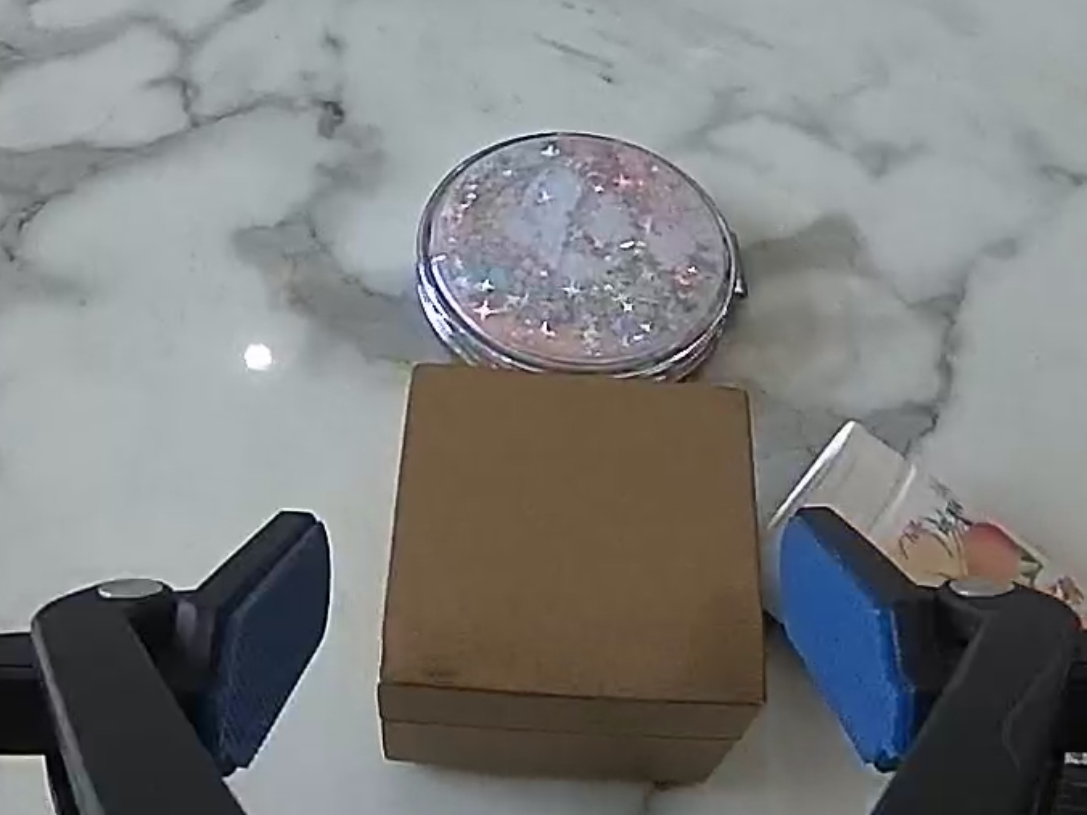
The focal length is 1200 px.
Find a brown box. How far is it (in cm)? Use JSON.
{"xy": [574, 577], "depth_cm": 18.1}
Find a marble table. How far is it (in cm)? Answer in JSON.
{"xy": [76, 79], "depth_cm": 30.2}
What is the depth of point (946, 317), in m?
0.282
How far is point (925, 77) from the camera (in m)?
0.340
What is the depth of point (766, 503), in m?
0.244
